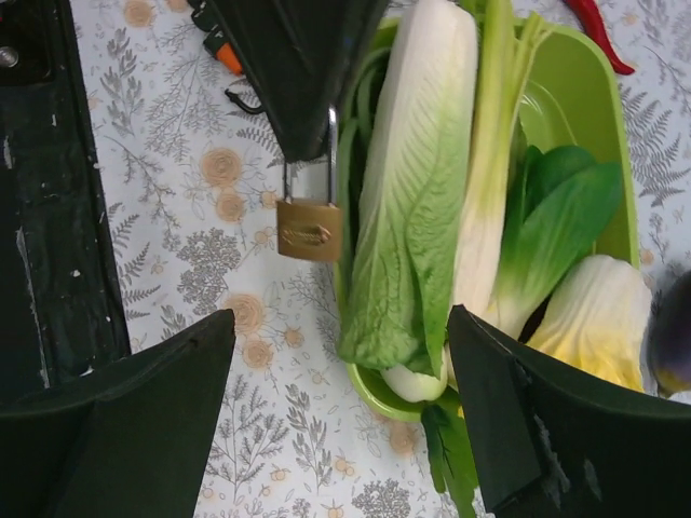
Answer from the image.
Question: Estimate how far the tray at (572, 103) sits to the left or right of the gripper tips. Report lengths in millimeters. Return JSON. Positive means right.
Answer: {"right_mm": 234}

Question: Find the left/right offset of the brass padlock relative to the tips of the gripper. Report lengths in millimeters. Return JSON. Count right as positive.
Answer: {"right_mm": -14}

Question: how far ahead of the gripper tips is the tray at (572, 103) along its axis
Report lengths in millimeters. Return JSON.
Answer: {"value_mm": 326}

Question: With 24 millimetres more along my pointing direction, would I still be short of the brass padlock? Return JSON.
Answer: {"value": true}

